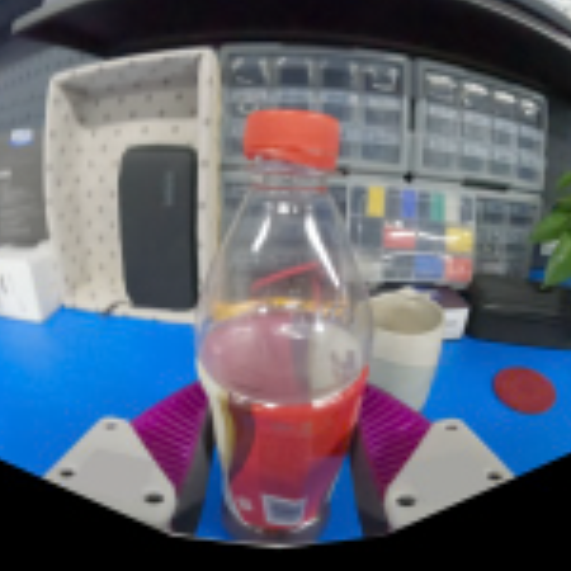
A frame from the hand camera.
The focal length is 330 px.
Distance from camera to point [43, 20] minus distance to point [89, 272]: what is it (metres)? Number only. -0.247
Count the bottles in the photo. There is one bottle in the photo.
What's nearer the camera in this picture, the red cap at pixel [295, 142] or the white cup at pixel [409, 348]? red cap
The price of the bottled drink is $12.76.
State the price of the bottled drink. The bottled drink costs $12.76.
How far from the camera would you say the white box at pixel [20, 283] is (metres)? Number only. 0.359
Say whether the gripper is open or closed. The gripper is open, with its two jaws apart on either side of the bottle.
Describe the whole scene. A clear plastic bottle with a red cap and a red label stands between two purple ribbed gripper fingers over a blue surface. Behind it are a pale cup, a flat red disc, a patterned beige bin with a black object in it, and clear-fronted storage drawers. Some green leaves show at the right edge.
